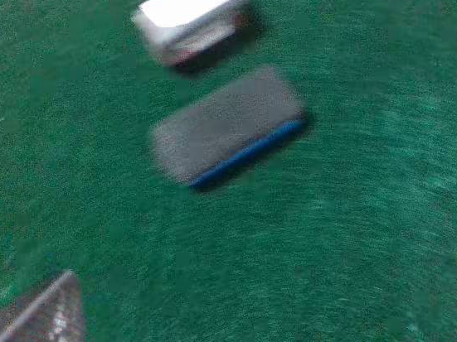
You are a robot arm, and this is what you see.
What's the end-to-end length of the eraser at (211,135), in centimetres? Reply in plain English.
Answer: The length of the eraser at (211,135) is about 11.8 cm.
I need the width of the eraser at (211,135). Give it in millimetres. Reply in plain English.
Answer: Width-wise, the eraser at (211,135) comes in at 58 mm.
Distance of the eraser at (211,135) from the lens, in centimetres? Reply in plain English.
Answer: The eraser at (211,135) lies at roughly 38.9 cm from the camera.
